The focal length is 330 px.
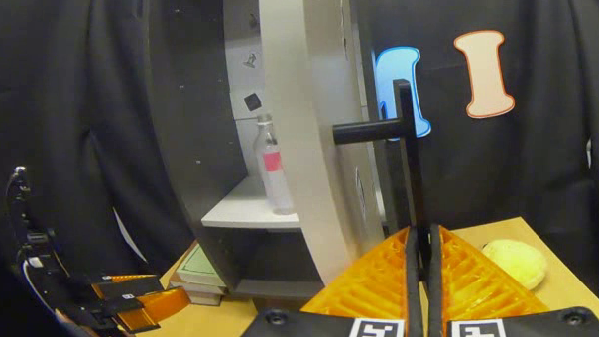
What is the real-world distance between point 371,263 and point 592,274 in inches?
43.48

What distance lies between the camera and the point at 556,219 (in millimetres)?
811

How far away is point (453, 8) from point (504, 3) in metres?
0.181

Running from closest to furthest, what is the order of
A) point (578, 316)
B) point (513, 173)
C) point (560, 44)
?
point (578, 316) → point (560, 44) → point (513, 173)

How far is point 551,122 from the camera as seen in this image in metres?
0.740

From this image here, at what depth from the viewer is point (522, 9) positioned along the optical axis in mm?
693

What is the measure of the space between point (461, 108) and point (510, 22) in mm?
368

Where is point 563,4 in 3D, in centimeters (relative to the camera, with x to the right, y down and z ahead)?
(79.1, -56.9, 59.8)

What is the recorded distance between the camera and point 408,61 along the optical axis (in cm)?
81.7

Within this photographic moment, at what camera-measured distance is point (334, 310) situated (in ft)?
0.290

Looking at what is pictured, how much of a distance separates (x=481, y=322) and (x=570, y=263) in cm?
114.9

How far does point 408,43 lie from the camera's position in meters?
0.820

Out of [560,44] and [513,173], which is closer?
[560,44]

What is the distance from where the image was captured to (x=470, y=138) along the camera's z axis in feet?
2.817

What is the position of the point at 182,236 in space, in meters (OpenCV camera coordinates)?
(-0.363, 0.238, 0.890)

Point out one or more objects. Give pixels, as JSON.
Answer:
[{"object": "door handle", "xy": [406, 153]}]

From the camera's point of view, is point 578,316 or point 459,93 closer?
point 578,316

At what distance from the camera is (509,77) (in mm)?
771
